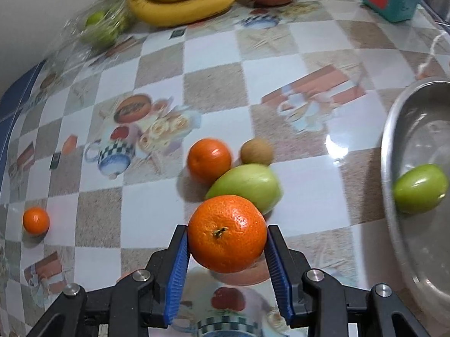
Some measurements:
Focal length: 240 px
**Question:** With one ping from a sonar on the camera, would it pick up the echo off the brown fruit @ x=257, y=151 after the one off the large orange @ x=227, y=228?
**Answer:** yes

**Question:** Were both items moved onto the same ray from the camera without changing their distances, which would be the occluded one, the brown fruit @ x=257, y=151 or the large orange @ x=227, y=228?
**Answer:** the brown fruit

